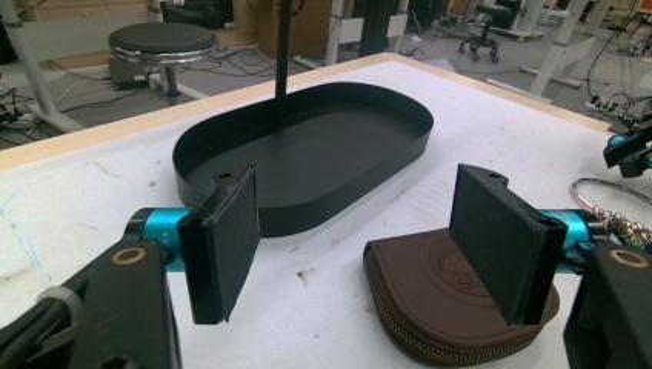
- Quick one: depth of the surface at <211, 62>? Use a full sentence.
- In this image, the depth of the surface at <211, 62> is roughly 232.0 cm.
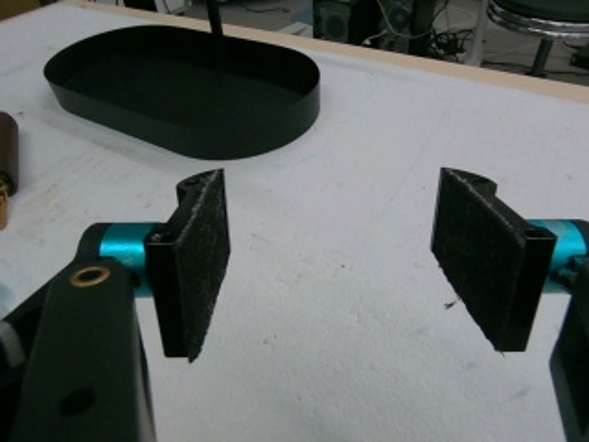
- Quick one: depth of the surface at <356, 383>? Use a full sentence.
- In this image, the depth of the surface at <356, 383> is roughly 18.3 cm.
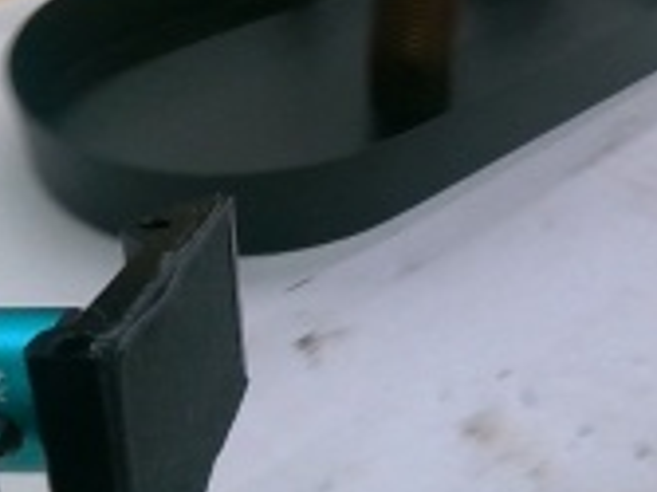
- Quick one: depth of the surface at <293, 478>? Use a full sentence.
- In this image, the depth of the surface at <293, 478> is roughly 19.7 cm.
